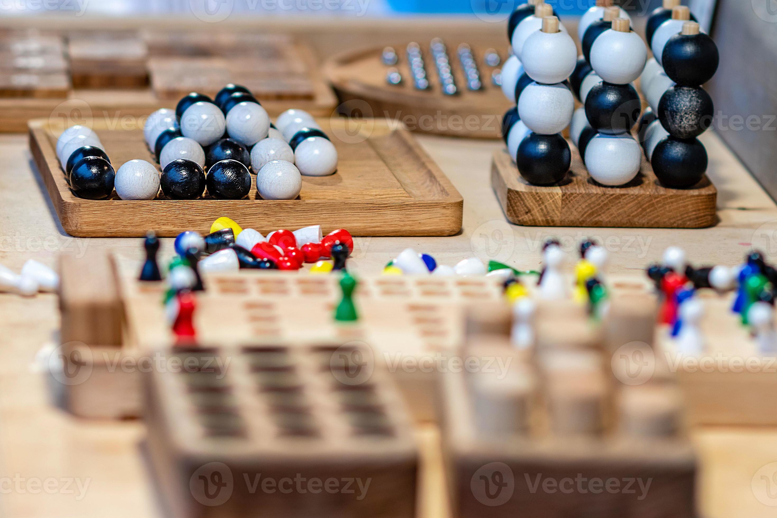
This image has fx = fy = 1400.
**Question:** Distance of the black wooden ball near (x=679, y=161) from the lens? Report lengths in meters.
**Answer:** It's about 0.682 m away.

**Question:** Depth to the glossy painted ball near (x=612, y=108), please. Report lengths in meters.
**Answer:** Roughly 0.671 m from the viewpoint.

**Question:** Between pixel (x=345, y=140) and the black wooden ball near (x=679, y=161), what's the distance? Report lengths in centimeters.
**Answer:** The distance is about 19.0 cm.

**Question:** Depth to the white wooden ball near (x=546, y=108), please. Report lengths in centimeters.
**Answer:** Somewhere near 67.0 cm.

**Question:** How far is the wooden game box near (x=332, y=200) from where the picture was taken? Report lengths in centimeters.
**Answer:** Looks like 65.9 cm.

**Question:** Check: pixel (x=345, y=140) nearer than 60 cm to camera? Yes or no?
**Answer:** no

